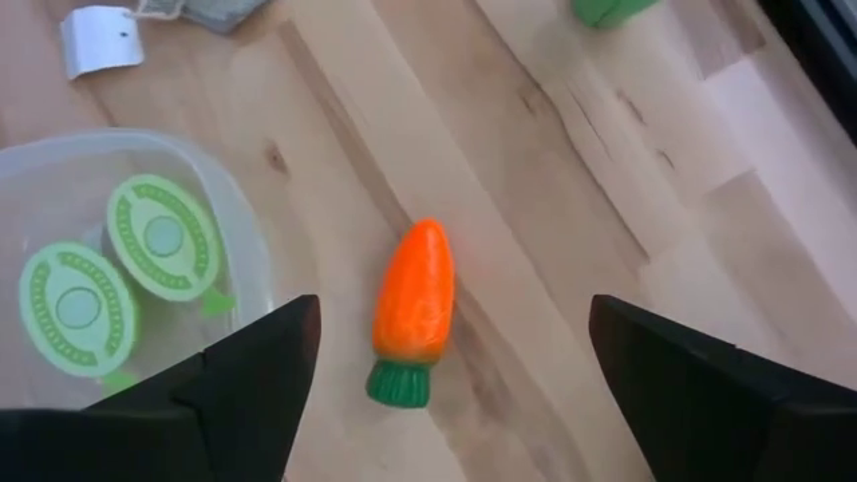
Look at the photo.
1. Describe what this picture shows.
A gripper's two fingers are over a wooden surface with a toy carrot between them and a translucent plastic container holding two round green-and-white objects on the left.
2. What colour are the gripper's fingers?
Black
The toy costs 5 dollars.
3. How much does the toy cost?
The toy costs 5 dollars.
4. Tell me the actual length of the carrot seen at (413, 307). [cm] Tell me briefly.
Looks like 9.8 cm.
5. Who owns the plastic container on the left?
The photo can't tell.
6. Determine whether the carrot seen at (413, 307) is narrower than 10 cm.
yes
